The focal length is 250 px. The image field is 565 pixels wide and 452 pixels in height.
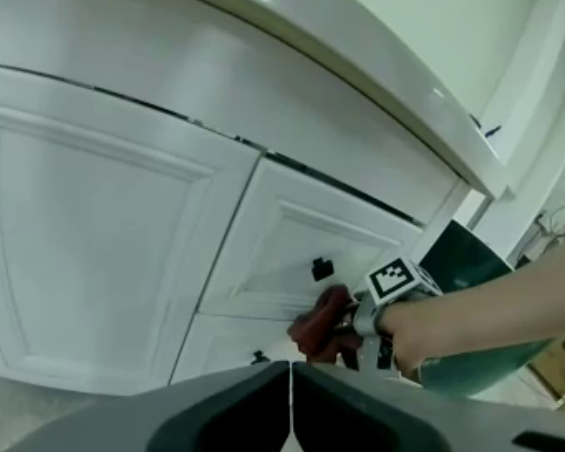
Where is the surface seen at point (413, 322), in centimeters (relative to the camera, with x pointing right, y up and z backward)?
(14.6, -10.5, -24.7)

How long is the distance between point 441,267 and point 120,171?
0.611 m

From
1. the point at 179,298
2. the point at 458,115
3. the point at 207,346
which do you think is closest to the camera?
the point at 458,115

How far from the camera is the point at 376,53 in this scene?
173 millimetres

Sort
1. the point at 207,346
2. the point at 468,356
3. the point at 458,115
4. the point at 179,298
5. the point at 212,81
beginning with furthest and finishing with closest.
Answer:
1. the point at 468,356
2. the point at 207,346
3. the point at 179,298
4. the point at 458,115
5. the point at 212,81

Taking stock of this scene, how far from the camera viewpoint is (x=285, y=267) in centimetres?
31.0

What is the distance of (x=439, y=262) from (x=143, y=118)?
594 millimetres

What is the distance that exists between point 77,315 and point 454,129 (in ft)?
1.609

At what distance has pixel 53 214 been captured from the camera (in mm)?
188

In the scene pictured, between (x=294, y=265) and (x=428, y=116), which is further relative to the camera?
(x=294, y=265)

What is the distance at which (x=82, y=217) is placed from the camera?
0.657 feet

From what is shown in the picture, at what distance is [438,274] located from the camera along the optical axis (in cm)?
51.5

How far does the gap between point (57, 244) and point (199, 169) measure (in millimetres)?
168

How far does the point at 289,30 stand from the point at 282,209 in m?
0.164

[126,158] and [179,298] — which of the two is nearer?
[126,158]

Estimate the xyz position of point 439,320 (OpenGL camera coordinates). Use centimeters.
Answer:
(17.0, -10.0, -23.2)

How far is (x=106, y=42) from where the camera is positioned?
14.3 cm

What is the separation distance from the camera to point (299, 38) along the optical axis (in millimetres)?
170

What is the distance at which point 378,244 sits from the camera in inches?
13.43

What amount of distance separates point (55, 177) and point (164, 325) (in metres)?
0.218

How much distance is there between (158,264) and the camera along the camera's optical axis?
250 mm

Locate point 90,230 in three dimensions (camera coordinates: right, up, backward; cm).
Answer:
(-18.7, -0.2, -20.9)

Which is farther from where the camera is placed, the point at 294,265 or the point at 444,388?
the point at 444,388
